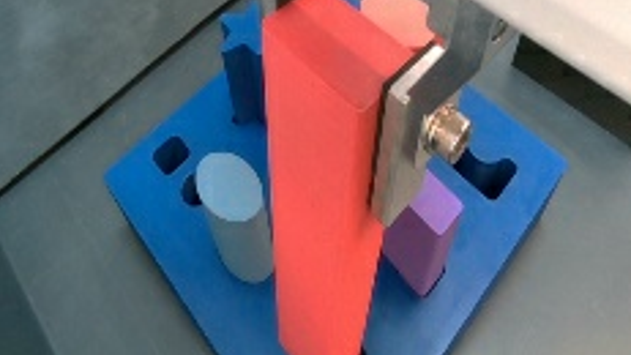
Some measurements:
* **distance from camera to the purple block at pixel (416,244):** 226 millimeters
